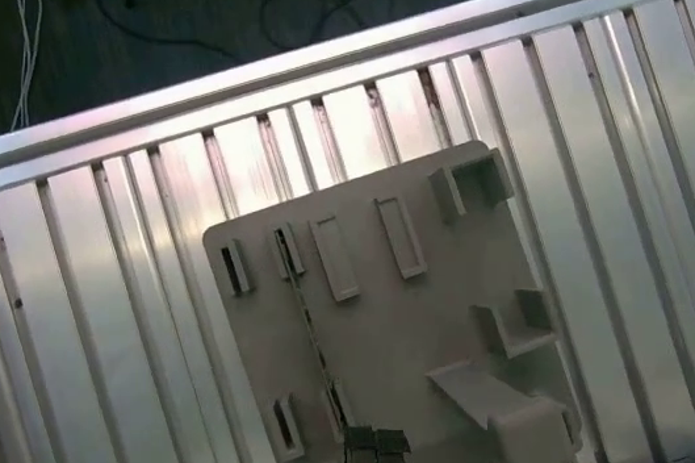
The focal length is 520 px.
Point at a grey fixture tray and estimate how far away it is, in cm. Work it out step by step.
Pixel: (402, 261)
Endpoints: (253, 390), (543, 295)
Apparent size = sqrt((543 - 253)^2 + (390 - 295)^2) = 305 px
Actual size ≈ 19.9 cm
Distance from the camera = focal length * actual size / apparent size = 520 * 19.9 / 305 = 33.9 cm
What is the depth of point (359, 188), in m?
0.357
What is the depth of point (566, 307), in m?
0.366
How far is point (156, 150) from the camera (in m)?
0.367
